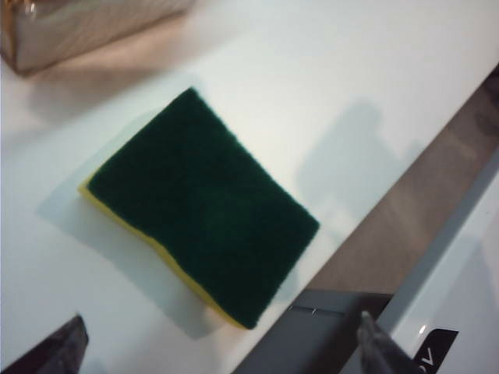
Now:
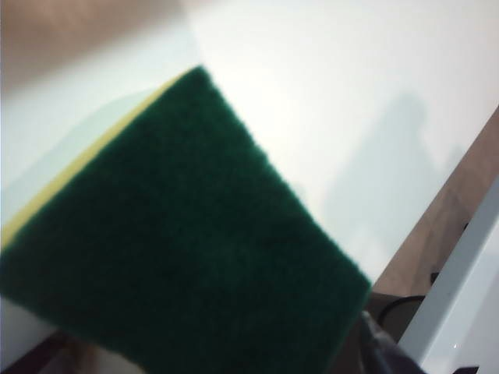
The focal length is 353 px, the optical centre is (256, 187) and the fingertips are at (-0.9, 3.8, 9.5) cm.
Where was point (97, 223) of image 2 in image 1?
[142, 166]
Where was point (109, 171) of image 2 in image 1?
[144, 140]
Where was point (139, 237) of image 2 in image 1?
[163, 175]
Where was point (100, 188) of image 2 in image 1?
[143, 148]
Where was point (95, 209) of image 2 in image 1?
[141, 158]
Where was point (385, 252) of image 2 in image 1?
[351, 217]
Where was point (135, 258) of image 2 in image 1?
[161, 186]
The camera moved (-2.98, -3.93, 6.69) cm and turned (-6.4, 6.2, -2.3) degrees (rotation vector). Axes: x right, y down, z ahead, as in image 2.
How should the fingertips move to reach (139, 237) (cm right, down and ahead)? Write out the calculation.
In image 1: (163, 175)
Lens distortion: small
With the camera's turn undone = (163, 175) rotated by (6.4, -6.2, 2.3) degrees = (121, 129)
Parallax in y = 129 - 237 = -108 px
Pixels from centre = 129 - 187 = -58 px
Depth = (focal length * move down - pixels from centre * move ahead) / parallax = (353 * (-3.93) - (-58) * 6.69) / (-108) = (-1387.29 - (-388.02)) / (-108) = -999.27 / (-108) = 9.3 cm
Right of the camera = (x - centre x) * depth / focal length = (139 - 256) * 9.3 / 353 = -3.1 cm
Down from the camera = (y - centre y) * depth / focal length = (237 - 187) * 9.3 / 353 = 1.3 cm
From the fingertips = (right, down, depth) - fingertips = (-3.1, 1.3, 9.3) - (-0.9, 3.8, 9.5) = (-2.2, -2.5, -0.2) cm
Between the fingers? no
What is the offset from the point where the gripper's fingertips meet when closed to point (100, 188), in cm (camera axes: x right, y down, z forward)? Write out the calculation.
In image 1: (143, 148)
Lens distortion: small
With the camera's turn undone = (143, 148) rotated by (6.4, -6.2, 2.3) degrees = (99, 99)
Parallax in y = 99 - 188 = -89 px
Pixels from centre = 99 - 187 = -88 px
Depth = (focal length * move down - pixels from centre * move ahead) / parallax = (353 * (-3.93) - (-88) * 6.69) / (-89) = (-1387.29 - (-588.72)) / (-89) = -798.57 / (-89) = 9.0 cm
Right of the camera = (x - centre x) * depth / focal length = (100 - 256) * 9.0 / 353 = -4.0 cm
Down from the camera = (y - centre y) * depth / focal length = (188 - 187) * 9.0 / 353 = 0.0 cm
From the fingertips = (right, down, depth) - fingertips = (-4.0, 0.0, 9.0) - (-0.9, 3.8, 9.5) = (-3.1, -3.8, -0.5) cm
Between the fingers? no
